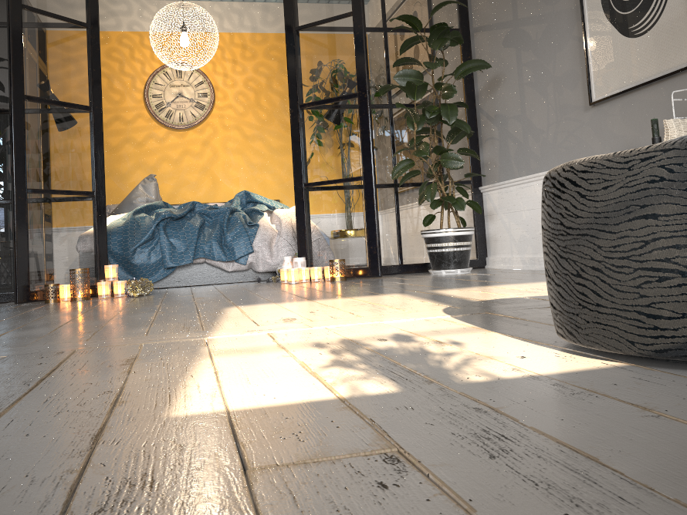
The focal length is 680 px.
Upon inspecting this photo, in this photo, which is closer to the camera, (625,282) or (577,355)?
(625,282)

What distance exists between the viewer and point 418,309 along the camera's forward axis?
7.22 ft

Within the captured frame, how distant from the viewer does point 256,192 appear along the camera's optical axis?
7313mm

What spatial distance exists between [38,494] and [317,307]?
185cm

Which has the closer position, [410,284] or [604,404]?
[604,404]

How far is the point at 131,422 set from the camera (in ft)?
3.01

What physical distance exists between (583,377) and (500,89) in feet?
12.8

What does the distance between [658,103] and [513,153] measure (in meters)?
1.43

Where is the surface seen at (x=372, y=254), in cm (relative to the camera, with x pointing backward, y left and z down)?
(-442, -19, -2)

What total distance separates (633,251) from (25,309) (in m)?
3.21

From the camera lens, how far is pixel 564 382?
3.28 feet

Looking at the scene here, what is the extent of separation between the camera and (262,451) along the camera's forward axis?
753mm

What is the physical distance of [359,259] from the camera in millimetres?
4491

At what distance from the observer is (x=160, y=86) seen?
23.1 ft

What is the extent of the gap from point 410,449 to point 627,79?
308 centimetres

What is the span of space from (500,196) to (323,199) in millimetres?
1240

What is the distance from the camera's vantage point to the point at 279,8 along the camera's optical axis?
7.37 m

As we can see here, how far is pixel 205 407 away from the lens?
3.20 ft

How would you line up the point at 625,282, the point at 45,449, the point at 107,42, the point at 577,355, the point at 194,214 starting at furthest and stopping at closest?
the point at 107,42, the point at 194,214, the point at 577,355, the point at 625,282, the point at 45,449

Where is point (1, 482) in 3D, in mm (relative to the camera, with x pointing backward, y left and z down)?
(-697, 338, 221)

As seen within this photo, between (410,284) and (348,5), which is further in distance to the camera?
(348,5)

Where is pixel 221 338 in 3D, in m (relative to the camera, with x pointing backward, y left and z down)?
(-1.77, 0.31, 0.20)

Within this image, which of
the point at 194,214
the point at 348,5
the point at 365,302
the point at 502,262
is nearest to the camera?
the point at 365,302
